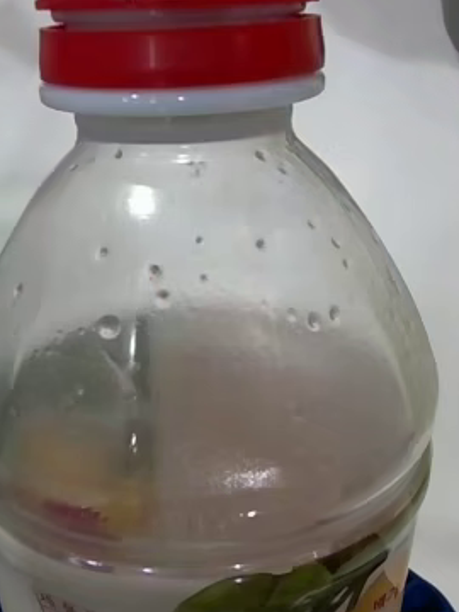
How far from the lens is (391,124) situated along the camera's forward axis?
46.2 centimetres

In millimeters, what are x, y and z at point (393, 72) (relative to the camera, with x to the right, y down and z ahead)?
(112, -159, 478)

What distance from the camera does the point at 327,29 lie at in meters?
0.51

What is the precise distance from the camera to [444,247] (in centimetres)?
41.7

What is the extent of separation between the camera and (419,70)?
472 mm

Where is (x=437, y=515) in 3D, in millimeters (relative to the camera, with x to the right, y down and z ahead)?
(112, 114, 357)

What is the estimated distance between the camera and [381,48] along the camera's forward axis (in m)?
0.49

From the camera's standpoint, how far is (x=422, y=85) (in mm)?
467

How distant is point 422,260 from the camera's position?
0.42m

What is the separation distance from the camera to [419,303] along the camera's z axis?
16.08 inches

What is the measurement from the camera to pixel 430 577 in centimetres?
34.6
